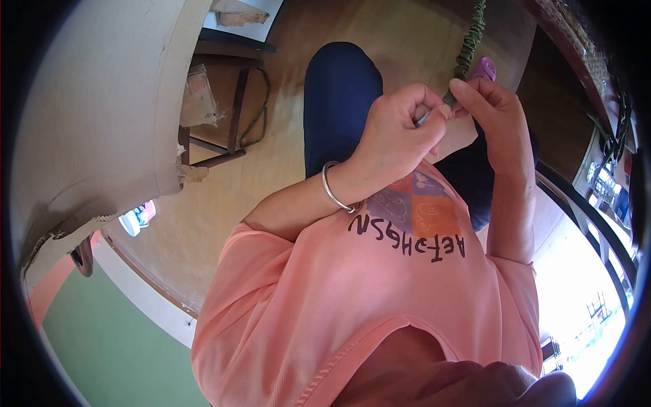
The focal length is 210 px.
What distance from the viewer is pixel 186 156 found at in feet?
1.692

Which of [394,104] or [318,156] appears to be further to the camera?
[318,156]

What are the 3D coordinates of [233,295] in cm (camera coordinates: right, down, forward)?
(-8.5, 8.4, 16.0)

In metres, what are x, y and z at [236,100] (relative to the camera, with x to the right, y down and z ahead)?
(-0.336, -0.369, 0.641)

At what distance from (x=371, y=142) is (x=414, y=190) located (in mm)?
132

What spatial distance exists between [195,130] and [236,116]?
0.330 meters

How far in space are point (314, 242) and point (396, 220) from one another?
0.097m

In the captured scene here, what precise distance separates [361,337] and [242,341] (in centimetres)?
9.7

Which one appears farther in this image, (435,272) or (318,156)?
(318,156)

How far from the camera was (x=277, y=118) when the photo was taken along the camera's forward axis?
2.492 ft

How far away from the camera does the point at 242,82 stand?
0.602 m

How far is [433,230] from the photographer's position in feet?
0.734

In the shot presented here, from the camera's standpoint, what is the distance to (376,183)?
18.2 centimetres

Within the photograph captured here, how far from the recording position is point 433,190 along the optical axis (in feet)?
0.854

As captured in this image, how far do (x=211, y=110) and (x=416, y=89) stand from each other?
373mm

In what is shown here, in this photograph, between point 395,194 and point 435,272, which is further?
point 395,194

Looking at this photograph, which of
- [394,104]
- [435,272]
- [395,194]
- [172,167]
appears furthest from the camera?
[172,167]

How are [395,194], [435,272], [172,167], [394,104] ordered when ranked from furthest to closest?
[172,167], [395,194], [435,272], [394,104]

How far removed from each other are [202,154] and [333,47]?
880 mm

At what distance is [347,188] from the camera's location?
196 mm

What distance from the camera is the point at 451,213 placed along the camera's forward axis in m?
0.231

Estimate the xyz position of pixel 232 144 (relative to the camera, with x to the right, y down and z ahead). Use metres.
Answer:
(-0.382, -0.227, 0.740)

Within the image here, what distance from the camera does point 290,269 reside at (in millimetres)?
181
